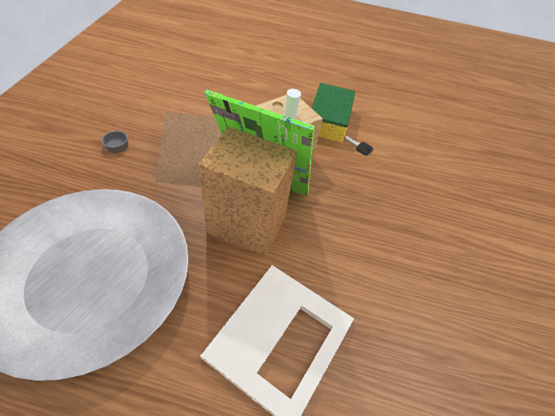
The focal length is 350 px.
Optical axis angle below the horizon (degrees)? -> 52
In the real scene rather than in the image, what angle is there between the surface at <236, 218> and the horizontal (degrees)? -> 90
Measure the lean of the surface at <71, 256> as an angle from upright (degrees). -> 90
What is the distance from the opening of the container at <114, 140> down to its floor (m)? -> 0.01
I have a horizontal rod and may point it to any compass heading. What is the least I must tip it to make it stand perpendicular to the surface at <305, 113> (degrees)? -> 90
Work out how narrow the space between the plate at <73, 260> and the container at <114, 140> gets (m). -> 0.09
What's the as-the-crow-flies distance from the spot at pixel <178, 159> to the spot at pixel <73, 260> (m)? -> 0.18
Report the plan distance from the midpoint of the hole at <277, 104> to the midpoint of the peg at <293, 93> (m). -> 0.03
